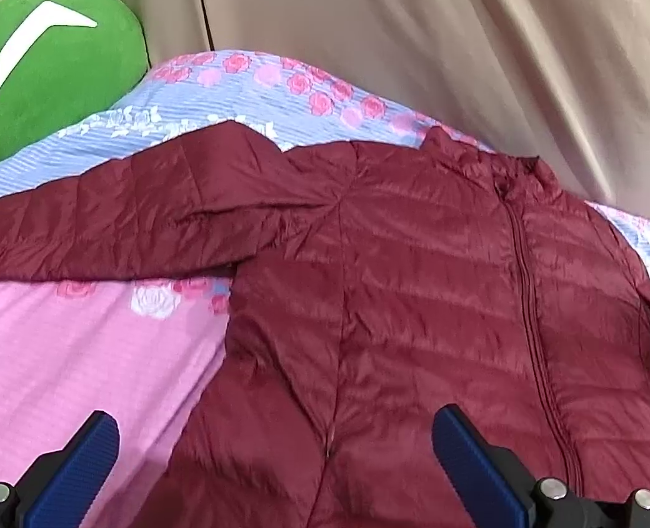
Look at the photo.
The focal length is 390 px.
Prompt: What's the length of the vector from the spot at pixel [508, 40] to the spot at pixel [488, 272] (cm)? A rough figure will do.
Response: 33 cm

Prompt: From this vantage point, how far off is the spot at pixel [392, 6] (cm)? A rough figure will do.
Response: 42 cm

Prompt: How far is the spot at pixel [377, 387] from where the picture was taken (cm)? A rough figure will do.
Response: 22 cm

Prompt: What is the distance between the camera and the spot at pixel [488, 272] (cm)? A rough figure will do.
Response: 33 cm

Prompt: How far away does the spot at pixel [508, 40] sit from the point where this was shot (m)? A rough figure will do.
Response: 0.41 m

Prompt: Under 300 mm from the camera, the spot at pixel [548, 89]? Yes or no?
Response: No

